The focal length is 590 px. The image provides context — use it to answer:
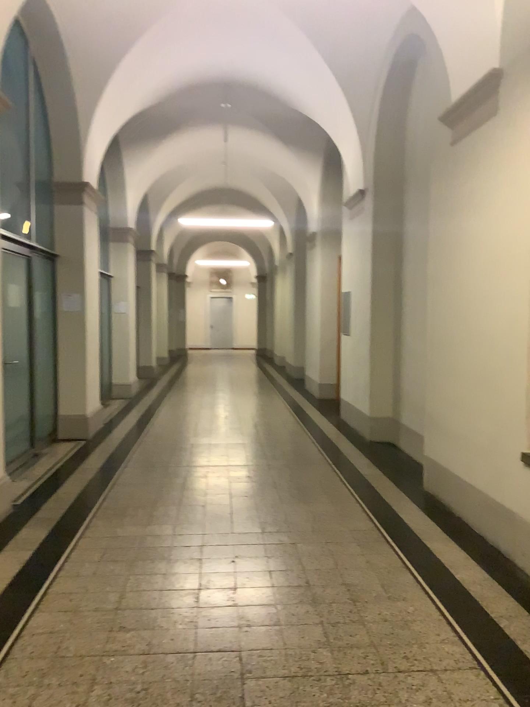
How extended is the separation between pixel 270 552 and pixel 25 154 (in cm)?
354

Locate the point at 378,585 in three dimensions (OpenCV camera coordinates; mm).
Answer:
(626, 1312, 3213)

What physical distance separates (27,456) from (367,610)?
128 inches

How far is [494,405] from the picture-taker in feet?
12.4

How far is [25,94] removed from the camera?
14.7 feet

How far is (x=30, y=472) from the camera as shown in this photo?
4.62 metres

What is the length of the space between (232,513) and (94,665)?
6.38 ft

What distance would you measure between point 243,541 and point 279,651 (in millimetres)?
1274

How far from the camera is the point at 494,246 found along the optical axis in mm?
3803

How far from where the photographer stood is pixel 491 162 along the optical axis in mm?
3859

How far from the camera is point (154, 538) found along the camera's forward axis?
3.87m

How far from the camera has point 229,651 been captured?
8.44ft

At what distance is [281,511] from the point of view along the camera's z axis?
174 inches

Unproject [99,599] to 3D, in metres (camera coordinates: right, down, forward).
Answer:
(-0.85, 1.31, 3.04)

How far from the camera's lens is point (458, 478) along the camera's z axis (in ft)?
14.6

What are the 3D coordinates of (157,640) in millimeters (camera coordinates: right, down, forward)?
(-482, 1334, 2656)

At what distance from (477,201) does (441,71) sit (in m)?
1.33

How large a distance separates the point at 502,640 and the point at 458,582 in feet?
1.87
